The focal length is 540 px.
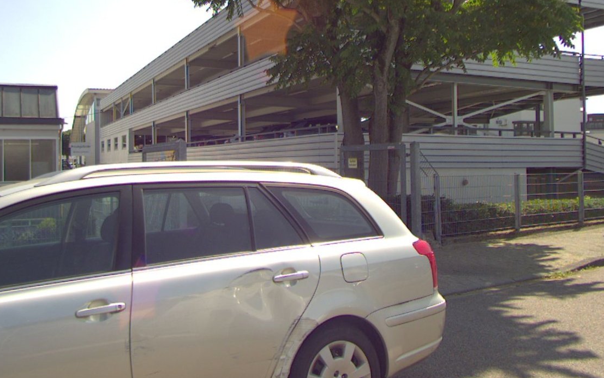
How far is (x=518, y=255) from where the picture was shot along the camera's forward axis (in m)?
8.83

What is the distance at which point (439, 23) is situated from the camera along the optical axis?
11.2 m

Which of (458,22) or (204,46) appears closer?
(458,22)

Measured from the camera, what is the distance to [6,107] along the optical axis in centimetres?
2447

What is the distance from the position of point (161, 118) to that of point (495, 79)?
24788 millimetres

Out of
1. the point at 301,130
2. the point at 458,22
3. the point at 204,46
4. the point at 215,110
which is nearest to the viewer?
the point at 458,22

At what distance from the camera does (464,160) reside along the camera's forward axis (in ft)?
64.6

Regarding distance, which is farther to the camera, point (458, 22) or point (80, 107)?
point (80, 107)

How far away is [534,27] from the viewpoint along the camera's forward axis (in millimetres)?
11026

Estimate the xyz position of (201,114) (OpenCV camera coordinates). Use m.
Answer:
(-7.30, -5.18, 38.21)

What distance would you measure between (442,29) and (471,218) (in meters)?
3.80

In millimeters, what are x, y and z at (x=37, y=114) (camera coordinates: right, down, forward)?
(-12961, -3462, 24716)

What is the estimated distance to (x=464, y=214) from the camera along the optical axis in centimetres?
1147

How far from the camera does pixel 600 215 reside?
44.8 feet

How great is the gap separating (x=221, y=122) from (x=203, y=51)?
1015 cm

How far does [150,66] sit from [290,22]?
2764 cm

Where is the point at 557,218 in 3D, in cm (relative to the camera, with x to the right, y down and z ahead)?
(540, 56, 1251)

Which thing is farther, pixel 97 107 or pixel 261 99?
pixel 97 107

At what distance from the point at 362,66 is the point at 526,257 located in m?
5.07

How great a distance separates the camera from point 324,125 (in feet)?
57.2

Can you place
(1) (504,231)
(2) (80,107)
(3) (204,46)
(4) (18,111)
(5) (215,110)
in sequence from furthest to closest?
(2) (80,107)
(5) (215,110)
(3) (204,46)
(4) (18,111)
(1) (504,231)

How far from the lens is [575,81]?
74.7 ft

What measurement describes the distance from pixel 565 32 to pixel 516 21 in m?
1.11
